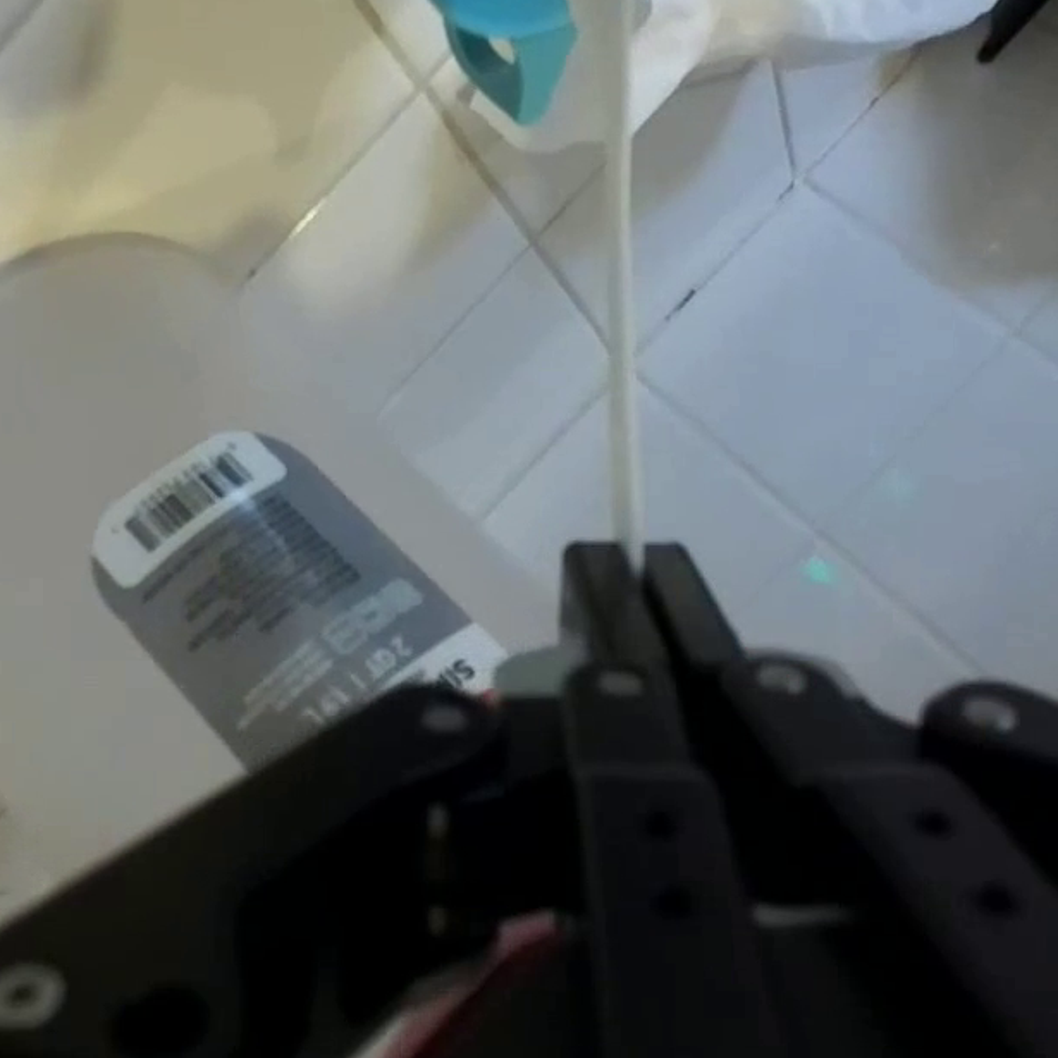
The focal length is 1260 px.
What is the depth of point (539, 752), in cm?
12.4
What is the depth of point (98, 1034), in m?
0.083
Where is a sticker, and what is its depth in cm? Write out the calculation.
Position in the image: (267, 596)
Opposite edges: (193, 701), (371, 524)
Size in pixels = sqrt((371 - 193)^2 + (701 - 524)^2) = 251 px
Actual size ≈ 4.9 cm
Distance = focal length * actual size / size in pixels = 1260 * 4.9 / 251 = 24.6 cm
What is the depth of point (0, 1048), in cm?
8.1
